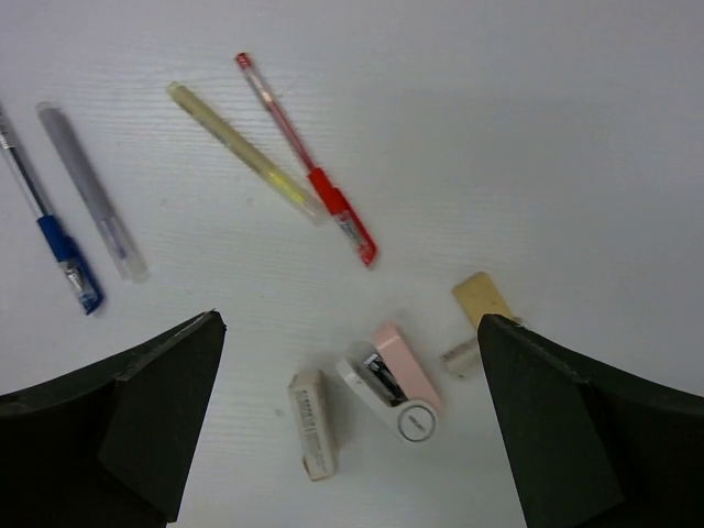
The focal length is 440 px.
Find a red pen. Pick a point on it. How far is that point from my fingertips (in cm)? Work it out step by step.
Where the fingertips would meet: pixel (348, 322), depth ~ 14.9 cm
Red pen: pixel (331, 195), depth ~ 25.5 cm
Ahead = object depth - fingertip depth = 25.5 - 14.9 = 10.6 cm
Right of the fingertips ~ -1.0 cm
Down from the fingertips ~ -6.0 cm
Straight-line distance = sqrt(ahead**2 + right**2 + down**2) = sqrt(10.6**2 + (-1.0)**2 + (-6.0)**2) = 12.2 cm
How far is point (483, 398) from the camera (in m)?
0.264
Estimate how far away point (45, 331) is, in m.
0.268
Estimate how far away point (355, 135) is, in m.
0.261
